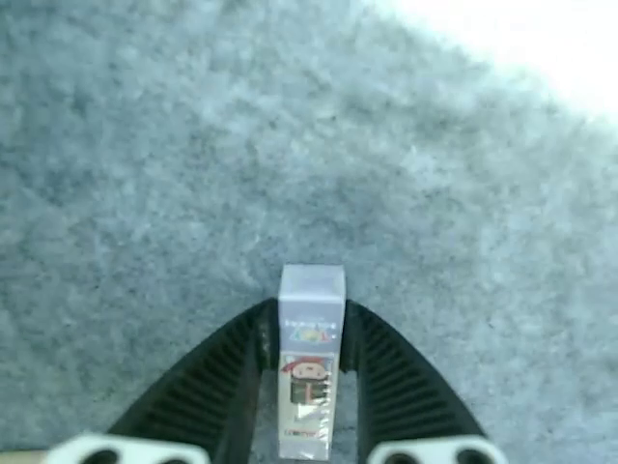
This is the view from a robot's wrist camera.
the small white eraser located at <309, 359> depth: 11.5 cm.
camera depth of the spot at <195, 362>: 9.6 cm.
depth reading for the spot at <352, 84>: 9.5 cm.
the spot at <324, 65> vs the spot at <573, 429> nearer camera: The spot at <324, 65>.
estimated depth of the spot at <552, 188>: 10.4 cm.
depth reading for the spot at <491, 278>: 11.6 cm.
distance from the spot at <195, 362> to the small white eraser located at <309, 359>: 3.1 cm.
